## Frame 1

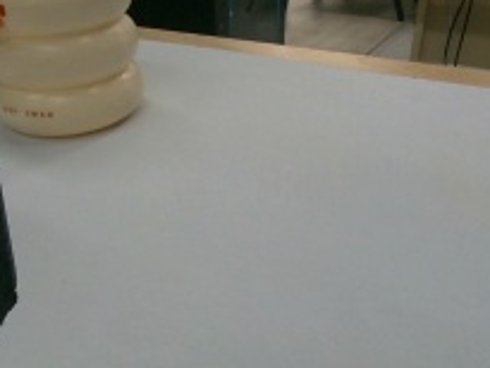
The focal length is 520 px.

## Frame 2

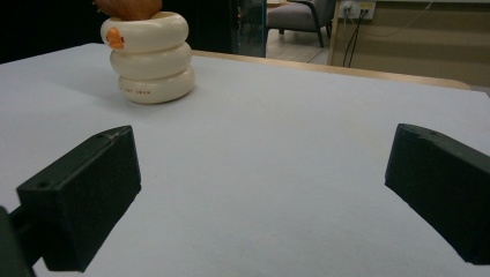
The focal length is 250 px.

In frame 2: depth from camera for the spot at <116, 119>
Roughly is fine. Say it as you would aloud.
two hundred ninety-seven millimetres
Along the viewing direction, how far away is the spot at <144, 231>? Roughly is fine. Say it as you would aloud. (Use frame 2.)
one hundred sixty-seven millimetres
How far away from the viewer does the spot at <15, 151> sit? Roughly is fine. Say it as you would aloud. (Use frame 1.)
three hundred twenty-two millimetres
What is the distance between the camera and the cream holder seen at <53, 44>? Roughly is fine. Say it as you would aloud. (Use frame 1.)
three hundred three millimetres
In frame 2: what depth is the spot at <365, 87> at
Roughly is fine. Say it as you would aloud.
three hundred fifty-two millimetres
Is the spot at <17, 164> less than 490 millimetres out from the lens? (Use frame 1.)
yep
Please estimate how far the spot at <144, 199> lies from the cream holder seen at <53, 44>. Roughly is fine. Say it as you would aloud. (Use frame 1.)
one hundred twelve millimetres
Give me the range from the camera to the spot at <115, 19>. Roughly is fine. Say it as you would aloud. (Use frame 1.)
three hundred twenty-three millimetres
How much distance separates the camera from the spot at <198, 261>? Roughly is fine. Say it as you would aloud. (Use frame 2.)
one hundred forty-eight millimetres
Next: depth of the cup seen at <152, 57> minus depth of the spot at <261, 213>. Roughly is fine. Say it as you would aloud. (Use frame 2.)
one hundred seventeen millimetres
